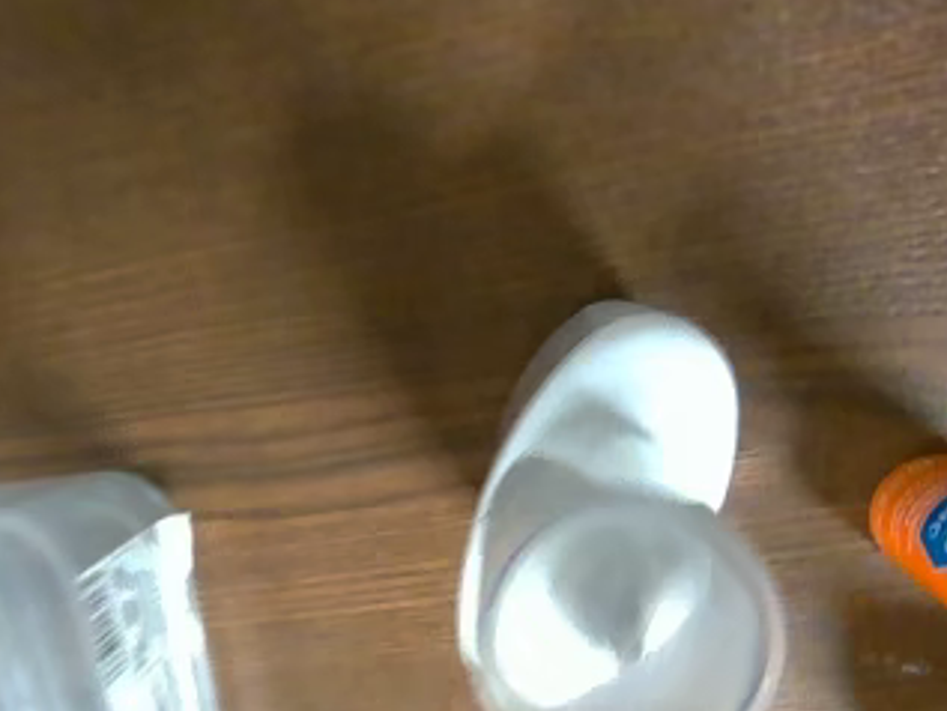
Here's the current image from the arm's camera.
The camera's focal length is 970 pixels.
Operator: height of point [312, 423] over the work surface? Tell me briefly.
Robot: Its height is 0.0 centimetres.
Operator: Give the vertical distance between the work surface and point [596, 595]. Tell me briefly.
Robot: It's 14.0 centimetres up.
